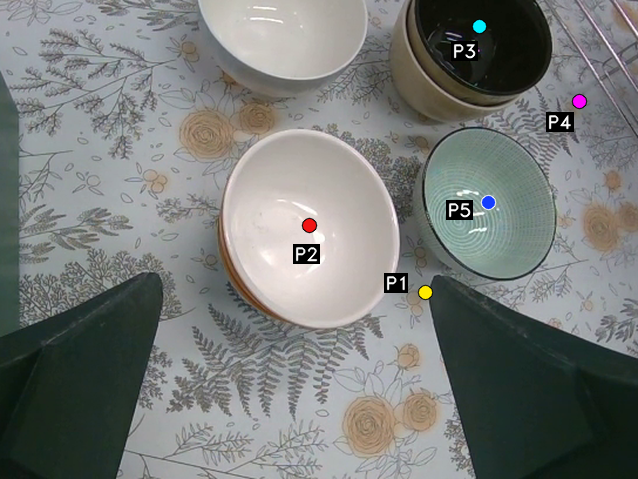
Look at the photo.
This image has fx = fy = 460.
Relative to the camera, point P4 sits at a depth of 0.464 m.
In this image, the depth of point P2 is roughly 0.314 m.
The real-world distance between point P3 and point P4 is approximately 0.165 m.
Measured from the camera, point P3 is 0.371 m away.
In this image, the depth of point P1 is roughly 0.360 m.
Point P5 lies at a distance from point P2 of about 0.153 m.
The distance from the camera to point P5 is 0.369 m.
